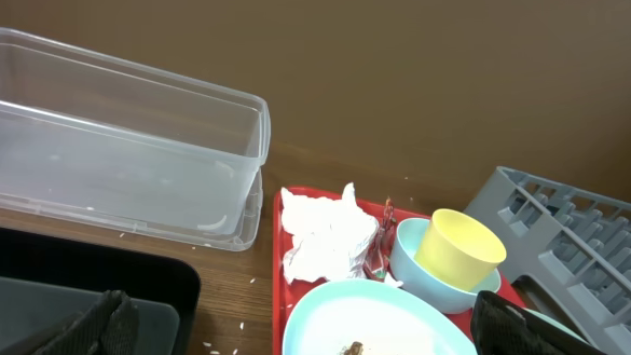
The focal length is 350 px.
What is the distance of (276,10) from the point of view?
52.3cm

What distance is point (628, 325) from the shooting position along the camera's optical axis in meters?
0.34

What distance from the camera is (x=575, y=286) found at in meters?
0.39

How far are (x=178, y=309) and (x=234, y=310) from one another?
46 mm

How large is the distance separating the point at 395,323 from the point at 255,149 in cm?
23.4

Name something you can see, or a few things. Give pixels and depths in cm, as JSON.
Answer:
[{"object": "light blue bowl", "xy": [434, 287], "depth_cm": 34.2}]

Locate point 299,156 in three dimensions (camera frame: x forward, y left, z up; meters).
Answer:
(0.597, 0.028, 0.035)

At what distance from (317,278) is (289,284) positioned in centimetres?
2.8

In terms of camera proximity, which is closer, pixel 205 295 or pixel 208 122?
pixel 205 295

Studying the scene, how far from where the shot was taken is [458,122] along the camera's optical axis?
0.64m

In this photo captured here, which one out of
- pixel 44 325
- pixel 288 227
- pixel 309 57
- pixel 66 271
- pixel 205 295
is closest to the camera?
pixel 44 325

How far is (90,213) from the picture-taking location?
0.32 m

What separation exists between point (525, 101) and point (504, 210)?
24.3 centimetres

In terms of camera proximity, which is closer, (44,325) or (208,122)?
(44,325)

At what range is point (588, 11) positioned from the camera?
571 mm

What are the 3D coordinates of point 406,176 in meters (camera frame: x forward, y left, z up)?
(0.680, -0.174, 0.002)

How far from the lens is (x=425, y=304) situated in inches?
13.32

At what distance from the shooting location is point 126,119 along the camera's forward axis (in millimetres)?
450
